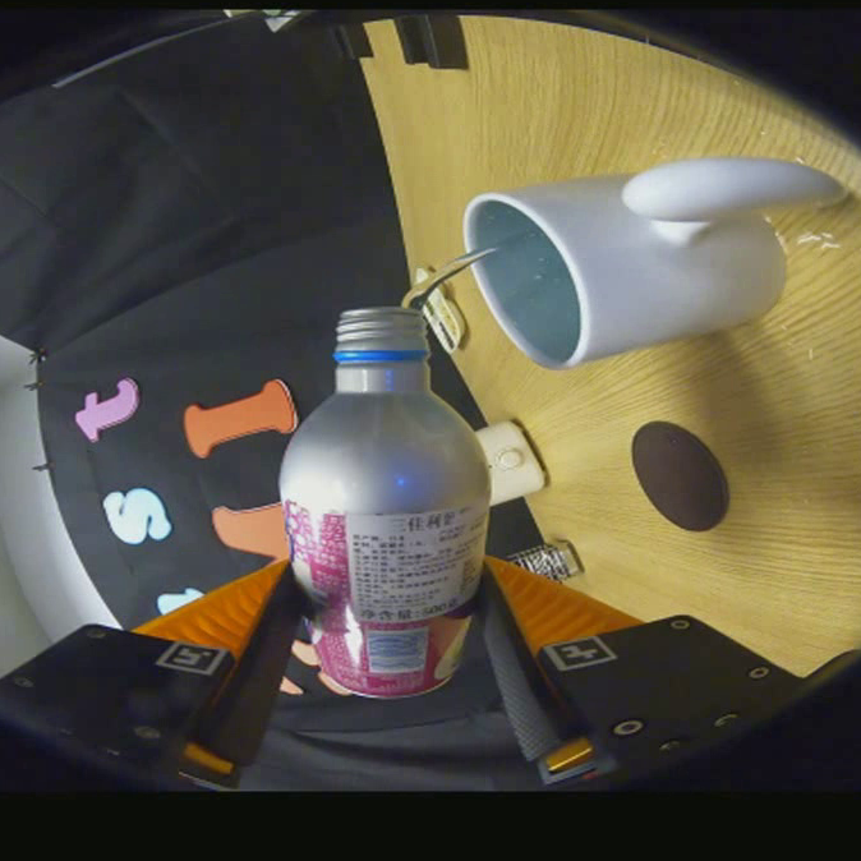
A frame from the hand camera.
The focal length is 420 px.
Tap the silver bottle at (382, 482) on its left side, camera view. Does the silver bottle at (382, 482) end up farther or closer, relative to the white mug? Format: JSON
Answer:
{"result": "closer"}
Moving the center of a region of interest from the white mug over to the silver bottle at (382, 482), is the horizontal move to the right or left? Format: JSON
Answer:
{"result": "left"}
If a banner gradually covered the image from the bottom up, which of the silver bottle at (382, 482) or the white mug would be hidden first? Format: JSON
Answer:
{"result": "the silver bottle"}
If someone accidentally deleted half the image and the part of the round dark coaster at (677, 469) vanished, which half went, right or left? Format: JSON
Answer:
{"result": "right"}
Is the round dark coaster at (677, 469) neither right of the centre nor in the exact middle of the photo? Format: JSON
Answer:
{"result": "no"}
